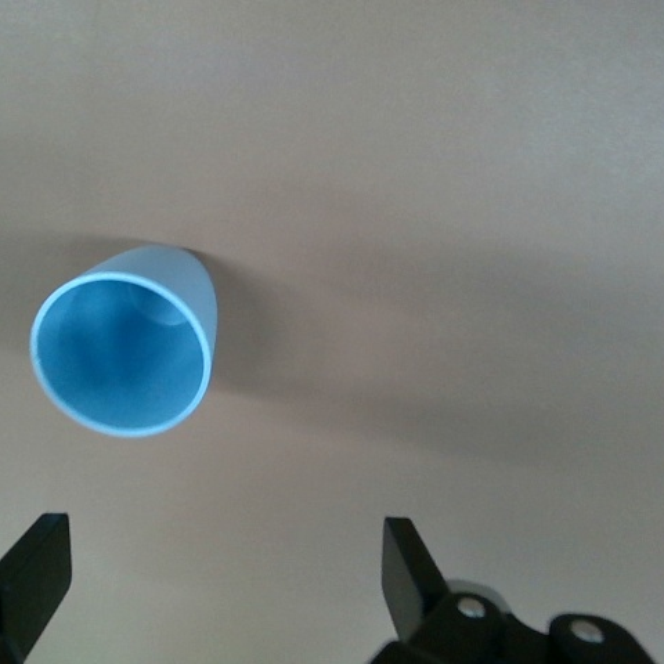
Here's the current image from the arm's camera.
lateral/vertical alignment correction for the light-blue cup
left: 2.8 inches and up: 1.6 inches
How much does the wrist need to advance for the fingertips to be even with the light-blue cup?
6.2 inches
